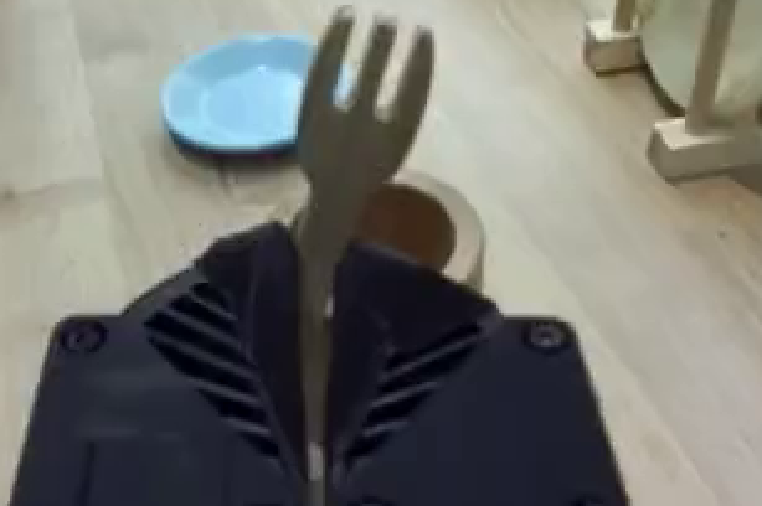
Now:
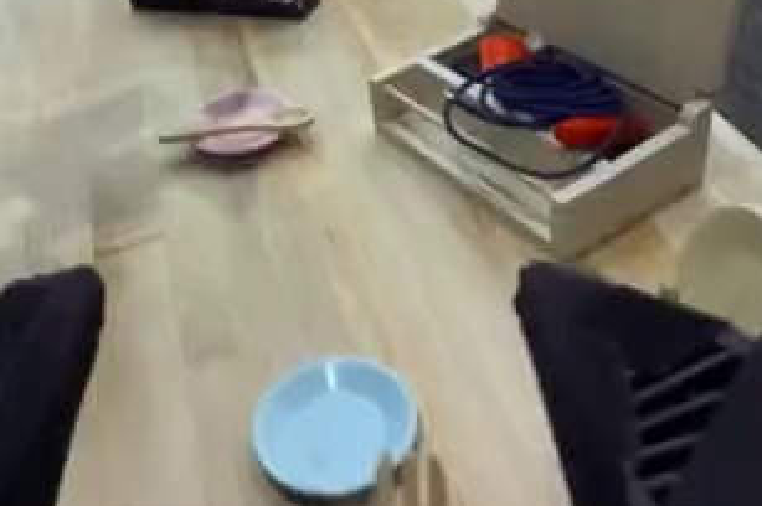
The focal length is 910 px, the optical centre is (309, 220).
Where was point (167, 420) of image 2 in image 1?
[61, 107]
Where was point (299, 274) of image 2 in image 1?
out of view
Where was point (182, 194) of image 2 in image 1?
out of view
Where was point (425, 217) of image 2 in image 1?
out of view
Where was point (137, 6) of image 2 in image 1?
out of view
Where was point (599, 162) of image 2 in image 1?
out of view
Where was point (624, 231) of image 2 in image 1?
out of view
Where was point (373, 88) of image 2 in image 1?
out of view
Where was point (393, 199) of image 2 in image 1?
out of view
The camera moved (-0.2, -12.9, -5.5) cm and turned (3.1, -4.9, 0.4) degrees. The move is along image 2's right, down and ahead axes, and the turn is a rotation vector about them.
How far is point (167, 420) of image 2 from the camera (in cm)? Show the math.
Same point in image 1: (61, 107)
Lens distortion: small
With the camera's turn undone = (61, 107) rotated by (-3.1, 4.9, -0.4) degrees = (143, 160)
Disparity in y = 160 − 420 = -260 px
Pixels from centre = 160 − 220 = -60 px
Depth = (focal length × move down − pixels from centre × move ahead) / disparity = (910 × (-12.9) − (-60) × (-5.5)) / (-260) = (-11739 − 330) / (-260) = -12069 / (-260) = 46.4 cm
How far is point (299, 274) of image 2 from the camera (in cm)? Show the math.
Same point in image 1: out of view, so can't triangulate
Depth ≈ 52.9 cm
